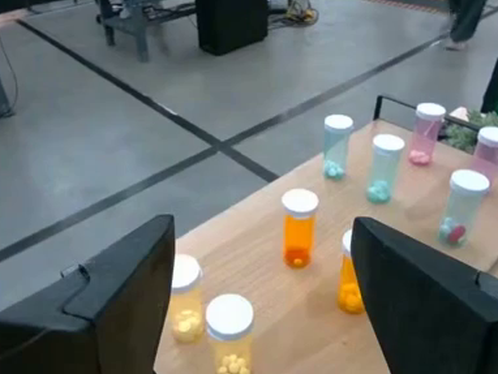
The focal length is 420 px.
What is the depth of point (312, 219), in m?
0.31
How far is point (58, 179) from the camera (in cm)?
212.0
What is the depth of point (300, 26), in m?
3.88
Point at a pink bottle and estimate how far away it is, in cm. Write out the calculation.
Position in the image: (429, 110)
Edges: (415, 164), (433, 103)
Size in the image = √((433 − 415)² + (164 − 103)²) = 64 px
Physical size ≈ 6.6 cm
Depth = focal length × physical size / size in the image = 420 × 6.6 / 64 = 43.3 cm
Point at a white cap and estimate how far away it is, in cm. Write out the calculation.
Position in the image: (228, 314)
Edges: (206, 317), (253, 317)
Size in the image = 253 − 206 = 47 px
Physical size ≈ 2.5 cm
Depth = focal length × physical size / size in the image = 420 × 2.5 / 47 = 22.3 cm
